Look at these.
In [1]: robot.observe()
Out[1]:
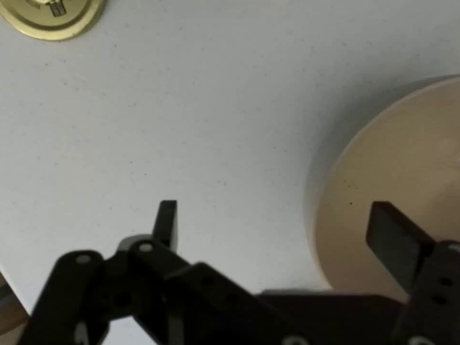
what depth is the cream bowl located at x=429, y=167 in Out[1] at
Judging by eye, the cream bowl located at x=429, y=167 in Out[1] is 0.256m from the camera.
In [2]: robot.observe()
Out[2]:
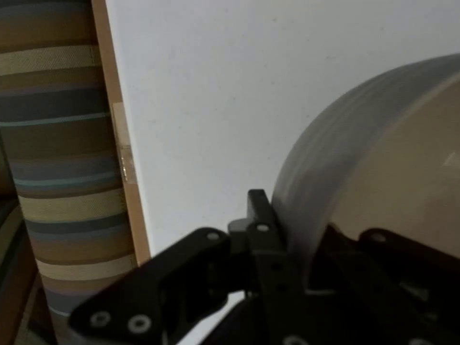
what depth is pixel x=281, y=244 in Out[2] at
The z-distance from the camera to pixel x=281, y=244 in Out[2] is 0.118m.
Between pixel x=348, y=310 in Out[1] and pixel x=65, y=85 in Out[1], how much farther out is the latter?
The range offset of pixel x=65, y=85 in Out[1] beyond pixel x=348, y=310 in Out[1] is 0.129m.
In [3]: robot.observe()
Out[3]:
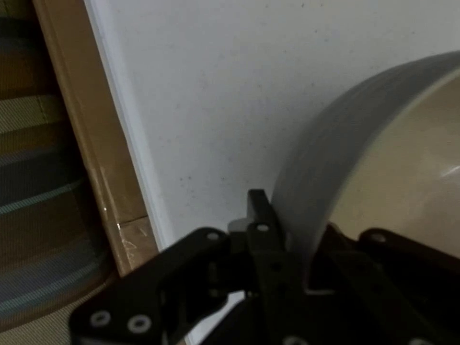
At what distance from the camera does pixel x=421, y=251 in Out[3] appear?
The depth at pixel x=421, y=251 in Out[3] is 0.116m.
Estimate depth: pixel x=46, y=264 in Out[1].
The distance from the camera to pixel x=46, y=264 in Out[1] is 0.262m.
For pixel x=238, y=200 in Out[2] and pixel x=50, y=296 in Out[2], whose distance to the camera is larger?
As for pixel x=238, y=200 in Out[2] and pixel x=50, y=296 in Out[2], the farther away is pixel x=50, y=296 in Out[2].
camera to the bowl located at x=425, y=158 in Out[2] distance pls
From where the picture was taken, the bowl located at x=425, y=158 in Out[2] is about 0.186m away.
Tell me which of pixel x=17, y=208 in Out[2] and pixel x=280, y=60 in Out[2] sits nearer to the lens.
Of the two, pixel x=17, y=208 in Out[2] and pixel x=280, y=60 in Out[2], the one nearest the camera is pixel x=280, y=60 in Out[2].
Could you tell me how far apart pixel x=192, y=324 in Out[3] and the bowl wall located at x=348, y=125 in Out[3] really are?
The distance of pixel x=192, y=324 in Out[3] from the bowl wall located at x=348, y=125 in Out[3] is about 0.082m.
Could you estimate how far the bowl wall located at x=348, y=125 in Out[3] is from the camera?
The camera is separated from the bowl wall located at x=348, y=125 in Out[3] by 0.118m.
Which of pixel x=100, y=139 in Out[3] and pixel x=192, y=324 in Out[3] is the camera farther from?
Of pixel x=100, y=139 in Out[3] and pixel x=192, y=324 in Out[3], the more remote from the camera is pixel x=100, y=139 in Out[3].
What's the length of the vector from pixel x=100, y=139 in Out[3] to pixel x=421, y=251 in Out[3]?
The direct distance between pixel x=100, y=139 in Out[3] and pixel x=421, y=251 in Out[3] works out to 0.163m.
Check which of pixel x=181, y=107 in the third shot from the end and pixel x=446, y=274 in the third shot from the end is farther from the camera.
Seen from the camera, of pixel x=181, y=107 in the third shot from the end and pixel x=446, y=274 in the third shot from the end the further one is pixel x=181, y=107 in the third shot from the end.
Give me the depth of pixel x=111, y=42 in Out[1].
The image puts pixel x=111, y=42 in Out[1] at a depth of 0.216m.
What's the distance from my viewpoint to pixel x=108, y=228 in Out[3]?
Looking through the camera, pixel x=108, y=228 in Out[3] is about 0.217m away.
